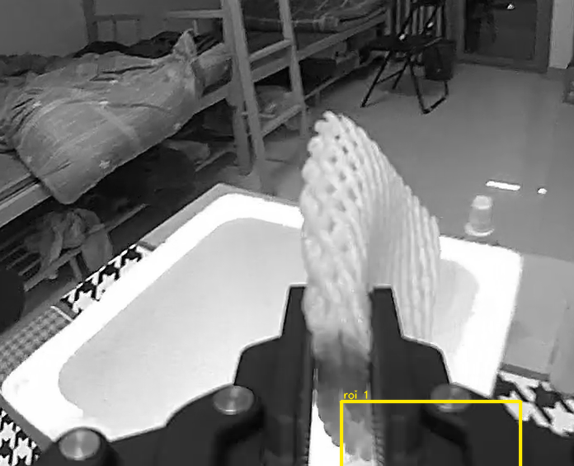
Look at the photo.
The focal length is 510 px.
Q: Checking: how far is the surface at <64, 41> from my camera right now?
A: Roughly 2.32 metres.
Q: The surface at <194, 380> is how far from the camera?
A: The surface at <194, 380> sits about 0.27 metres away.
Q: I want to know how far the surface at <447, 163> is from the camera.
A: Maybe 2.26 metres.
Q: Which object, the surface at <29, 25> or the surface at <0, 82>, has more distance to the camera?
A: My answer is the surface at <29, 25>.
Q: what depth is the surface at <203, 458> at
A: The depth is 0.07 metres.
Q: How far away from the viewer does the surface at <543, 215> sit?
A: About 1.82 metres.
